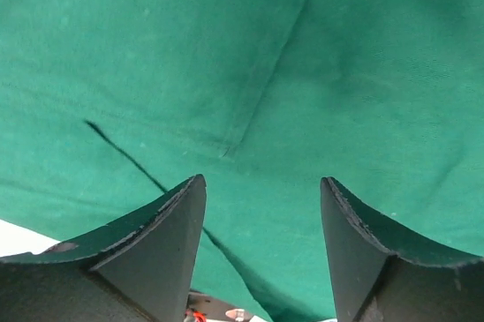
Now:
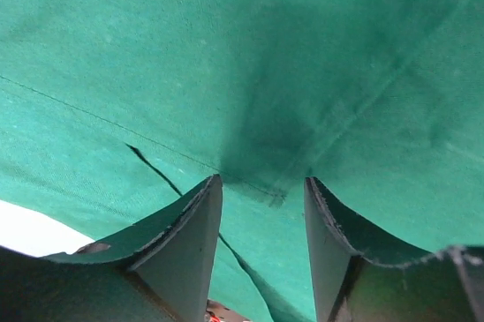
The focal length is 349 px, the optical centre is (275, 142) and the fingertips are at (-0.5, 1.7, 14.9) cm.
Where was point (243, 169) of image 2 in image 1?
[195, 128]
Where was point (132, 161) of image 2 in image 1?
[96, 144]
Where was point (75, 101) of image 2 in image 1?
[38, 87]
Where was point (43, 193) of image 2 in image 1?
[12, 195]
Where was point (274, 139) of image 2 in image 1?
[217, 92]
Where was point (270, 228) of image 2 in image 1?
[231, 190]
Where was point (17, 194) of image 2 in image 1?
out of view
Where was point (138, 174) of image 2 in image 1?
[103, 158]
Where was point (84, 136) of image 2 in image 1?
[48, 125]
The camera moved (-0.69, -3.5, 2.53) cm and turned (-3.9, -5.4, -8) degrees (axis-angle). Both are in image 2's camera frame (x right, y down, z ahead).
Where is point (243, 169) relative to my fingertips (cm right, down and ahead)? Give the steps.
Match in image 1: (195, 128)
Lens distortion: small
Without the rotation = (195, 128) rotated by (3.9, 5.4, 8) degrees = (233, 96)
Shift in y = 96 - 169 = -73 px
Pixels from centre = 96 - 142 = -46 px
Depth = (focal length * move down - pixels from centre * move ahead) / shift = (349 * (-3.5) - (-46) * 2.53) / (-73) = (-1221.5 - (-116.38)) / (-73) = -1105.12 / (-73) = 15.1 cm
Right of the camera = (x - centre x) * depth / focal length = (243 - 275) * 15.1 / 349 = -1.4 cm
Down from the camera = (y - centre y) * depth / focal length = (169 - 142) * 15.1 / 349 = 1.2 cm
From the fingertips = (right, down, depth) - fingertips = (-1.4, 1.2, 15.1) - (-0.5, 1.7, 14.9) = (-0.9, -0.5, 0.2) cm
Between the fingers? maybe
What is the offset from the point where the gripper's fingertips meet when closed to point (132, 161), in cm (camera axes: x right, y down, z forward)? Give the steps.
Match in image 1: (96, 144)
Lens distortion: small
Without the rotation = (96, 144) rotated by (3.9, 5.4, 8) degrees = (138, 99)
Shift in y = 99 - 161 = -62 px
Pixels from centre = 99 - 142 = -43 px
Depth = (focal length * move down - pixels from centre * move ahead) / shift = (349 * (-3.5) - (-43) * 2.53) / (-62) = (-1221.5 - (-108.79)) / (-62) = -1112.71 / (-62) = 17.9 cm
Right of the camera = (x - centre x) * depth / focal length = (132 - 275) * 17.9 / 349 = -7.3 cm
Down from the camera = (y - centre y) * depth / focal length = (161 - 142) * 17.9 / 349 = 1.0 cm
From the fingertips = (right, down, depth) - fingertips = (-7.3, 1.0, 17.9) - (-0.5, 1.7, 14.9) = (-6.8, -0.7, 3.0) cm
Between the fingers? no
